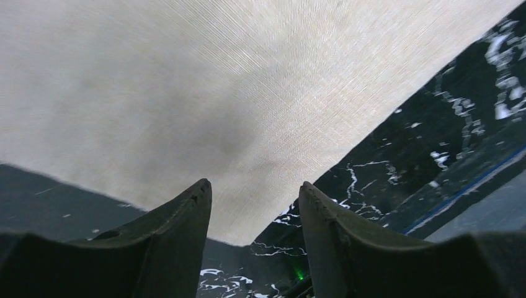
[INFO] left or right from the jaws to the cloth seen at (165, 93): Left
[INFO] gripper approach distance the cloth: 3.3 cm
